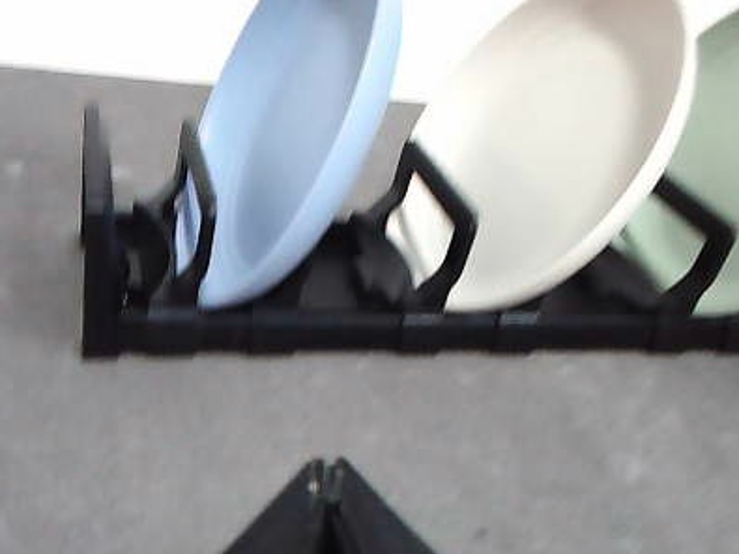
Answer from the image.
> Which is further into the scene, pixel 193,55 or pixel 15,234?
Pixel 193,55.
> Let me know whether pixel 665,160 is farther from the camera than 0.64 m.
Nope.
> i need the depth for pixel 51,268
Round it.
~0.45 m.
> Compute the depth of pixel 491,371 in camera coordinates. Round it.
~0.45 m.
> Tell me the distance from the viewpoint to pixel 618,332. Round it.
~0.49 m.
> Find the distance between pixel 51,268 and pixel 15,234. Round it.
~0.04 m.
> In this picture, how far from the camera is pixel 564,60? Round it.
~0.50 m.
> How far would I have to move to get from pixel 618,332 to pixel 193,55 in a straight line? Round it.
~0.45 m.
